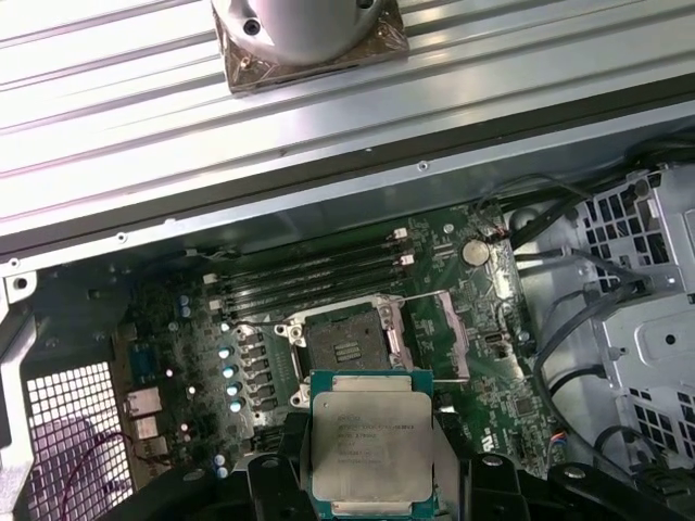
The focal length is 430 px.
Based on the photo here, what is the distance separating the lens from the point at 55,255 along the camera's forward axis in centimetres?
19.1

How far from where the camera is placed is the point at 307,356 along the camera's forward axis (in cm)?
33.0

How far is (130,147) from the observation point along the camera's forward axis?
1.213 feet

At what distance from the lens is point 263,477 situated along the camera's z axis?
0.105 meters

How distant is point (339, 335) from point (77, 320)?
0.173 metres

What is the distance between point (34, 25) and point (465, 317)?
444mm

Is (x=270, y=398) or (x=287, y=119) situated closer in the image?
(x=270, y=398)

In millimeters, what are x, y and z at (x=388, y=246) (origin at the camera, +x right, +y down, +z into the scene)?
(33, -14, 334)

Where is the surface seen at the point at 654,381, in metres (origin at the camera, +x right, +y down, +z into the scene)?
(0.179, 0.067, 0.247)

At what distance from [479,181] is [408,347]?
137 mm

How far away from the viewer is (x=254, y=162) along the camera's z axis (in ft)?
1.207

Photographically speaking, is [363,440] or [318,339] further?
[318,339]

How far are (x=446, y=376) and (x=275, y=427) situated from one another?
0.136 meters

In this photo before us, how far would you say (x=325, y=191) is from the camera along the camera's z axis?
192 millimetres

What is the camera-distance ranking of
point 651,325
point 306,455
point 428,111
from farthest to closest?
1. point 428,111
2. point 651,325
3. point 306,455

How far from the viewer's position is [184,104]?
373mm

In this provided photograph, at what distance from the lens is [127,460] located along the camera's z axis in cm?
29.3

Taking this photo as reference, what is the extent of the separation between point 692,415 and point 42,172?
51.7cm

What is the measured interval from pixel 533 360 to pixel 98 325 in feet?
0.993

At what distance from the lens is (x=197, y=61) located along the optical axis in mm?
377

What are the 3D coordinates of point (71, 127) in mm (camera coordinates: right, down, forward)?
(-236, -119, 368)

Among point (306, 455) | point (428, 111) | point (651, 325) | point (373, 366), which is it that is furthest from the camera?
point (428, 111)

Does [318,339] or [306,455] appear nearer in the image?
[306,455]
